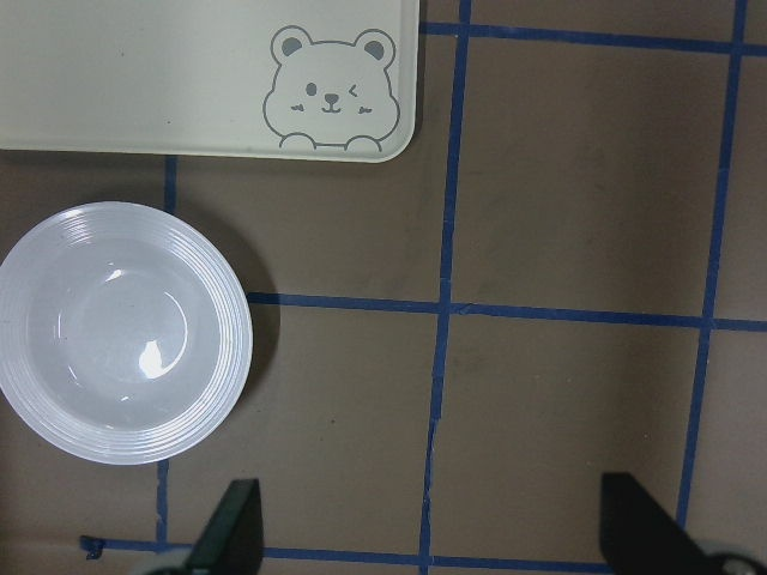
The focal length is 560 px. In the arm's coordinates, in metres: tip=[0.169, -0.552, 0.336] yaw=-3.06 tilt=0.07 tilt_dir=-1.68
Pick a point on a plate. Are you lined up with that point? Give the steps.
Plate: at (126, 330)
Spot straight below the gripper: (395, 337)
Offset right in the image ≈ -0.238 m
Offset up in the image ≈ 0.012 m
Image right, in the arm's axes = (cos(yaw), sin(yaw)) = (cos(-3.06), sin(-3.06)) = (-0.997, -0.082)
Image up, in the arm's axes = (-sin(yaw), cos(yaw)) = (0.082, -0.997)
Move = offset right * image right + offset up * image up = -0.238 * (-0.997, -0.082) + 0.012 * (0.082, -0.997) = (0.238, 0.008) m
Target = tip + move = (0.169, -0.552) + (0.238, 0.008) = (0.407, -0.544) m
Distance to move = sqrt(0.238^2 + 0.008^2) = 0.238 m
Lined up (within 0.02 m)? 0.238 >= 0.02, so no
